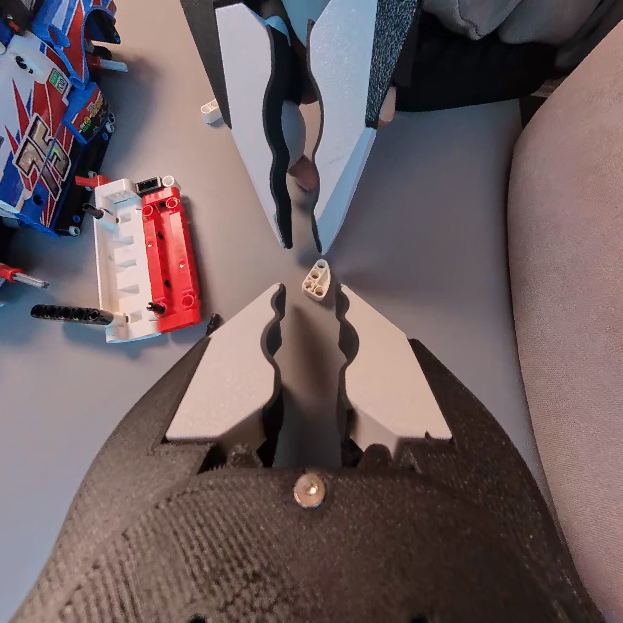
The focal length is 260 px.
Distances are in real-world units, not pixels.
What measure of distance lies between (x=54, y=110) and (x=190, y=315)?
0.14 m

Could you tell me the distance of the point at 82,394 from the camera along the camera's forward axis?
0.456ft

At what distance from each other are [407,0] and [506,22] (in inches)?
7.70

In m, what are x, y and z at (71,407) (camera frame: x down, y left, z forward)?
(0.050, 0.126, 0.137)

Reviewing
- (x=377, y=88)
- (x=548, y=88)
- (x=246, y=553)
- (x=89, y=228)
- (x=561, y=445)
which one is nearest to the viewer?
(x=246, y=553)

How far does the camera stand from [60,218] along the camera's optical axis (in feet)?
0.51

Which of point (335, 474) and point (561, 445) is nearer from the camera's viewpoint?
point (335, 474)

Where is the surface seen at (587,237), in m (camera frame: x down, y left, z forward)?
(-0.041, -0.152, 0.144)

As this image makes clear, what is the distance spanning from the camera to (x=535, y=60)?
0.699 feet

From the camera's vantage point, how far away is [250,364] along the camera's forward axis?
83 mm

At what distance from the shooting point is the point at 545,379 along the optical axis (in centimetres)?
14.7

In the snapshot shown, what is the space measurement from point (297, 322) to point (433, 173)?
15.6cm

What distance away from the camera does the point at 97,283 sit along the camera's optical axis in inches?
6.11

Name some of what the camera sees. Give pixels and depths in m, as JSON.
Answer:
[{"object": "grey table", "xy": [431, 202], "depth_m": 0.192}]

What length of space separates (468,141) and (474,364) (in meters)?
0.18

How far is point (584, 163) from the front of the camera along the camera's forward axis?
0.492ft

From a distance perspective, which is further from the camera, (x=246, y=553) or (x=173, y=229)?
(x=173, y=229)

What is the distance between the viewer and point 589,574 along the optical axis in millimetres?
124
